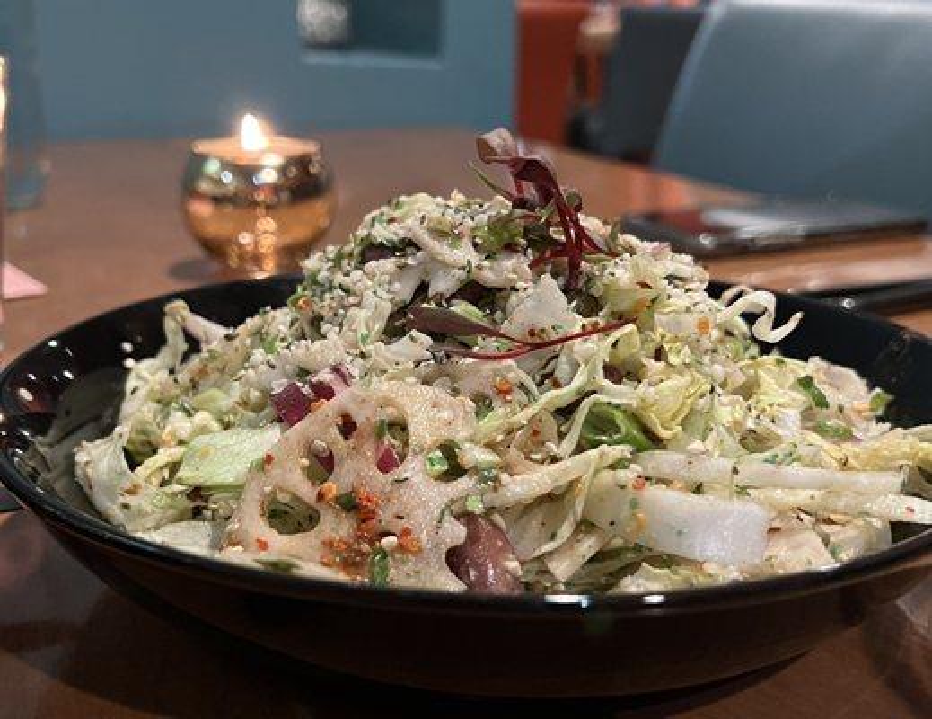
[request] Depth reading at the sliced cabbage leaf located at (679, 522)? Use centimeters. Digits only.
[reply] 49
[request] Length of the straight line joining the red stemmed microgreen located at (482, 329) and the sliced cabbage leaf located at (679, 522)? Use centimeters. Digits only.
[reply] 9
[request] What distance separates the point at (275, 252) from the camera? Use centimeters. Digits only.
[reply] 92
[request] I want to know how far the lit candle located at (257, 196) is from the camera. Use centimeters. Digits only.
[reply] 90
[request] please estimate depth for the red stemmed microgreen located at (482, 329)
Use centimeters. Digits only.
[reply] 55
